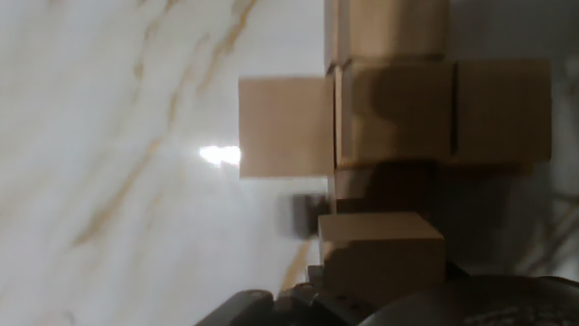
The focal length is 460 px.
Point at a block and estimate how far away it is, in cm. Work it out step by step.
Pixel: (285, 104)
Opposite edges: (285, 77), (287, 176)
Span in pixels = sqrt((287 - 285)^2 + (176 - 77)^2) = 99 px
Actual span: about 5.8 cm
Depth = focal length * actual span / span in pixels = 460 * 5.8 / 99 = 26.9 cm
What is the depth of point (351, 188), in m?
0.276
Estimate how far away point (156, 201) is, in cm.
33.4
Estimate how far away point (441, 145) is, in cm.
23.2
